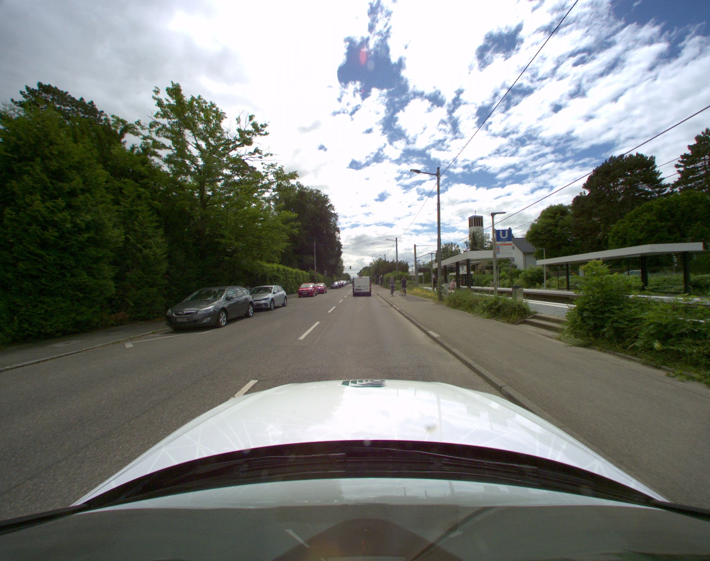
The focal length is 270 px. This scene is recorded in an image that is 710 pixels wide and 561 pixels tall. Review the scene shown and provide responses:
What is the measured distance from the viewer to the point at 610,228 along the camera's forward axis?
1282 inches

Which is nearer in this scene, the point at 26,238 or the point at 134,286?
the point at 26,238

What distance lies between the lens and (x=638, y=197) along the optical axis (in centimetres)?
3515

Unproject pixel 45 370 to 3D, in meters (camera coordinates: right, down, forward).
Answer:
(-6.35, 1.82, 5.37)

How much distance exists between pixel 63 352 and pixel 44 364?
0.98m

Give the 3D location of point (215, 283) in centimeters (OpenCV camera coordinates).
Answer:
(-866, 25, 1591)

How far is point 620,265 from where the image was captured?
35.5 meters

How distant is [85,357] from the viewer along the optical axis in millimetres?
6186

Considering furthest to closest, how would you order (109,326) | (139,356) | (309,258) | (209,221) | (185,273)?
(309,258)
(209,221)
(185,273)
(109,326)
(139,356)

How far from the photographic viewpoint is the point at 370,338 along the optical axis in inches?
280

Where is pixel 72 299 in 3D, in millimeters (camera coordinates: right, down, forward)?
(-9080, 632, 8382)

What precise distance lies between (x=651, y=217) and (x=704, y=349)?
3185 cm

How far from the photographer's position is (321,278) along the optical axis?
55328 millimetres

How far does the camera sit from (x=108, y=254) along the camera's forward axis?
9498mm

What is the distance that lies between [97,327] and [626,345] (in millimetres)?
14944

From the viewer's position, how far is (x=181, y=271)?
527 inches

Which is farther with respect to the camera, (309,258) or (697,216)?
(309,258)

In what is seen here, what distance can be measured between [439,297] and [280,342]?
12.6 m

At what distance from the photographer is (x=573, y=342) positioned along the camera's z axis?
587cm

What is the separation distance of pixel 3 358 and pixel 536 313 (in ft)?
47.6

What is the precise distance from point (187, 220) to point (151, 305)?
8.62 metres

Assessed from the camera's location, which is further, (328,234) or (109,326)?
(328,234)

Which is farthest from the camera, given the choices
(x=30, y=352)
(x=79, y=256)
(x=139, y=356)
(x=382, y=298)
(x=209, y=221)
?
(x=382, y=298)
